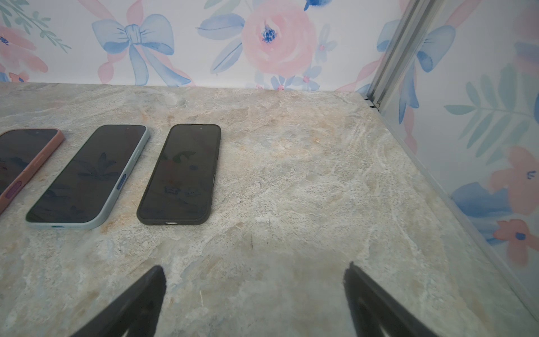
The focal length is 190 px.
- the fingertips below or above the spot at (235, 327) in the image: Above
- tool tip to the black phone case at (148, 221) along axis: 0.088 meters
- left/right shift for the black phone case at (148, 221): Left 0.106 meters
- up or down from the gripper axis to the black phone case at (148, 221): Down
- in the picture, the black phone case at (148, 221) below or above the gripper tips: Above
